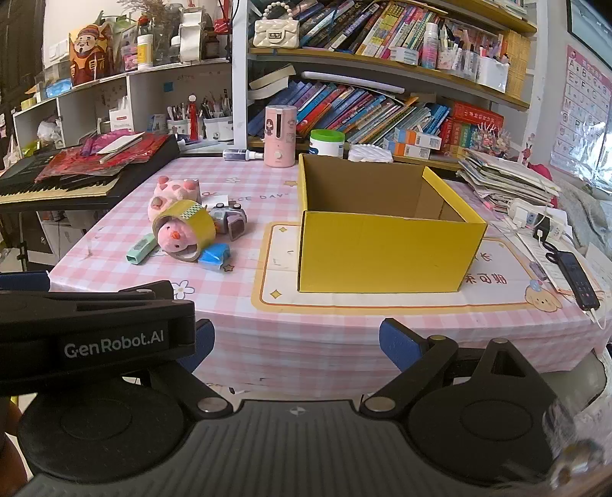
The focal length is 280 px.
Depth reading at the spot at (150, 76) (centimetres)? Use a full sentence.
Measured from the camera, the spot at (150, 76) is 83.6cm away.
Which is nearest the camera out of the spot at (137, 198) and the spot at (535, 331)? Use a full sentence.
Comparing the spot at (137, 198) and the spot at (535, 331), the smaller distance from the camera belongs to the spot at (535, 331).
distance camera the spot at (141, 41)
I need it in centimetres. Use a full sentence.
In camera coordinates, the spot at (141, 41) has a depth of 65.0cm.
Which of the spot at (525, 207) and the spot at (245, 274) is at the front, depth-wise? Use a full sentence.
In the depth comparison of the spot at (525, 207) and the spot at (245, 274), the closer one is the spot at (245, 274).
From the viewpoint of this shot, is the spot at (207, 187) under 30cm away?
no
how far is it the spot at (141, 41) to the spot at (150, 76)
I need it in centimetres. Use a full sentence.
From the spot at (141, 41) to the spot at (150, 76) it is 19.3cm.
